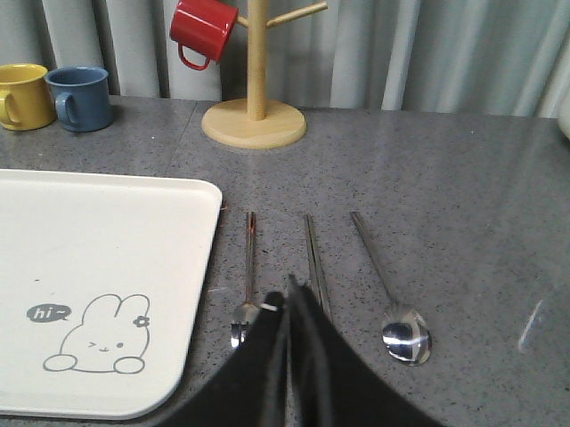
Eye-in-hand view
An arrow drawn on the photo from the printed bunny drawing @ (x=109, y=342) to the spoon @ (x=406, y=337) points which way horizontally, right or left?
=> Right.
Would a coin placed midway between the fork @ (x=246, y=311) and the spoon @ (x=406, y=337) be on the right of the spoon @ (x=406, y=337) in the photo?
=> No.
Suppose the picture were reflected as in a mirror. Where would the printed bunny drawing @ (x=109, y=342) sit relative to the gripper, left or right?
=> Right.
